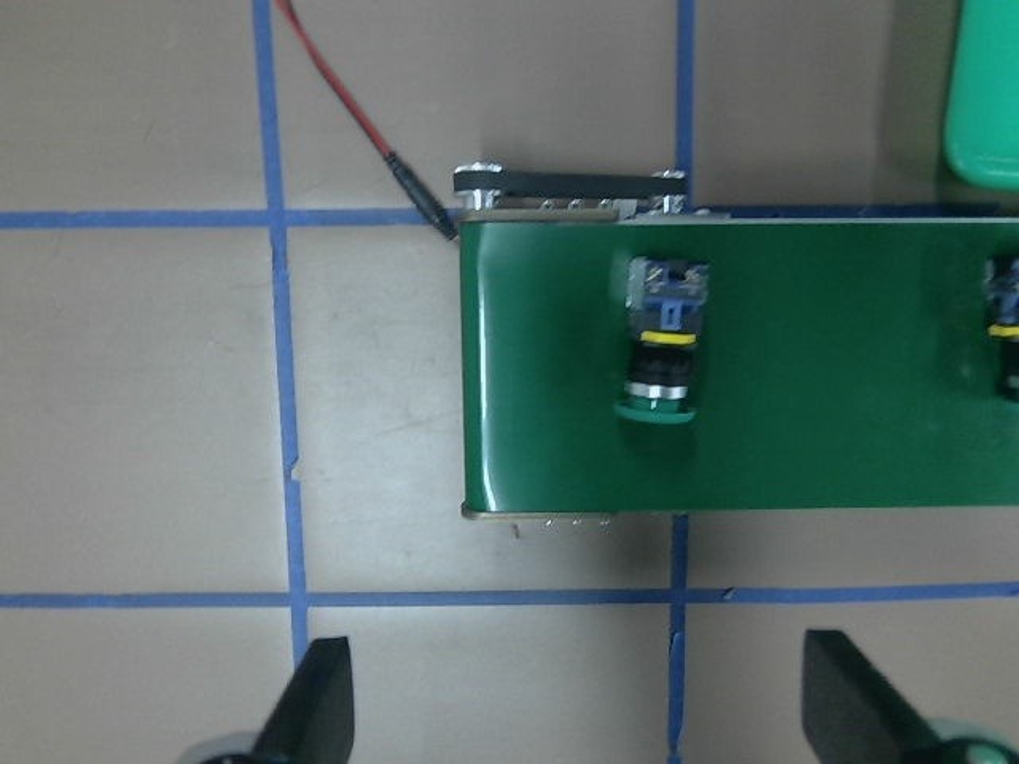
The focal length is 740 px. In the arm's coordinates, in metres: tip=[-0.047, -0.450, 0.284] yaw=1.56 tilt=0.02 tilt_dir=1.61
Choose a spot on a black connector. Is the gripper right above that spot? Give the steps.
Black connector: pixel (430, 207)
Where the gripper would land: (534, 449)
Offset right in the image ~ -0.054 m
Offset up in the image ~ 0.130 m
Image right, in the arm's axes = (cos(yaw), sin(yaw)) = (cos(1.56), sin(1.56)) = (0.011, 1.000)
Image up, in the arm's axes = (-sin(yaw), cos(yaw)) = (-1.000, 0.011)
Move = offset right * image right + offset up * image up = -0.054 * (0.011, 1.000) + 0.130 * (-1.000, 0.011) = (-0.131, -0.053) m
New position = tip + move = (-0.047, -0.450) + (-0.131, -0.053) = (-0.178, -0.503) m
Distance to move = sqrt((-0.131)**2 + (-0.053)**2) = 0.141 m
Lined up (within 0.02 m)? 0.141 >= 0.02, so no
